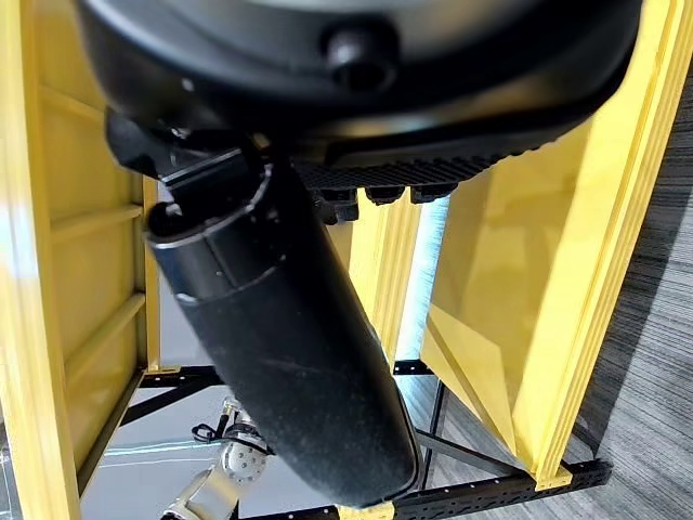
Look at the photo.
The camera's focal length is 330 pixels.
What margin of depth does point <60, 438> have over point <449, 181>? (in inches)

Point <60, 438> is farther by 11.4 inches.

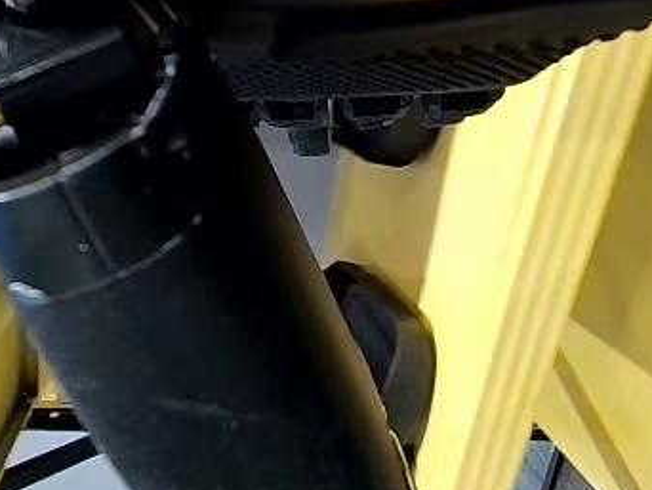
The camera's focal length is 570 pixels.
What margin of depth does point <427, 168> have over point <58, 328>? (in inches)

Point <427, 168> is farther by 15.4 inches.

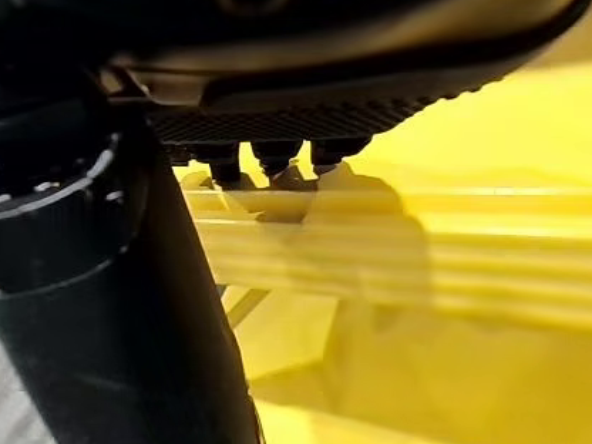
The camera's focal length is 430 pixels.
What margin of depth does point <407, 217> have over point <110, 135>? (in inches)

Point <407, 217> is farther by 4.1 inches.

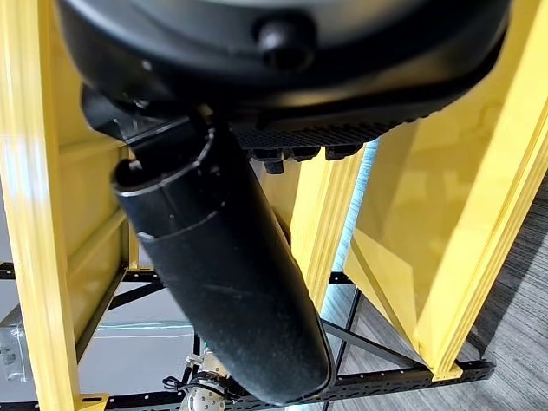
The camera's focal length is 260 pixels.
What margin of depth does point <420, 395> have over point <258, 344>? (in inches)

Point <420, 395> is farther by 29.3 inches.

